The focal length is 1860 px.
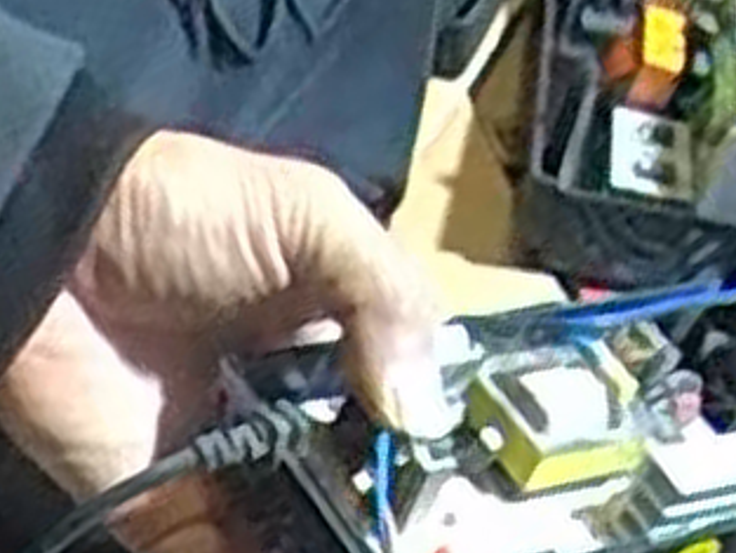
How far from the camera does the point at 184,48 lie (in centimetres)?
50.4

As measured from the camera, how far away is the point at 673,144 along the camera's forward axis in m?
0.772

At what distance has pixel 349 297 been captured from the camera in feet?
1.395

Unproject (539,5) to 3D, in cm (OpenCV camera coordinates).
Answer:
(7.8, -12.5, 88.2)

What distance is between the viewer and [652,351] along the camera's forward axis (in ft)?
1.653

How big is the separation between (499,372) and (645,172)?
1.043 feet

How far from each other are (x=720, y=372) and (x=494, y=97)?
354 mm

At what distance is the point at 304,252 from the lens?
427 mm

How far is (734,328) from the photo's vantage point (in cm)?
51.8

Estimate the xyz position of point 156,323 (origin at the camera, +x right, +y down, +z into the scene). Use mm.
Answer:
(-50, 11, 437)

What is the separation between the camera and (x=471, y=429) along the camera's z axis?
465mm

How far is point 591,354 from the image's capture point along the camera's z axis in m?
0.485

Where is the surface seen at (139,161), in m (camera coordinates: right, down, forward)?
(-0.052, -0.027, 0.427)

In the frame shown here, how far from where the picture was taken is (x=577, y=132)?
76.4 centimetres

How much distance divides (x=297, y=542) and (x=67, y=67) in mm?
125

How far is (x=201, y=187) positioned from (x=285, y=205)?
0.020m

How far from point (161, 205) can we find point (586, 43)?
454 mm
